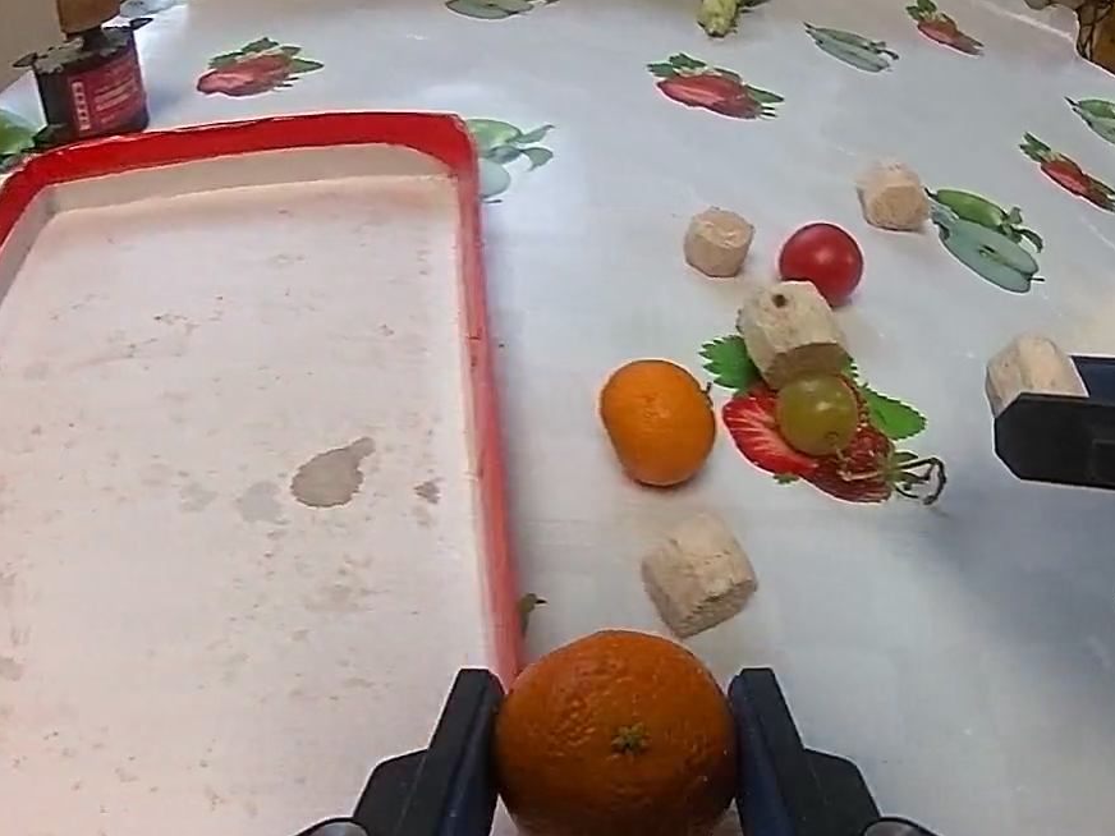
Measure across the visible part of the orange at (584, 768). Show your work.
Physical span ≈ 3.4 cm
Edges: (505, 805), (725, 704)
Apparent span = √((725 − 505)² + (805 − 704)²) = 242 px
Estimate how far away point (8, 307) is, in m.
0.239
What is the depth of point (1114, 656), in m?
0.216
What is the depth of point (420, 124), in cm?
29.8
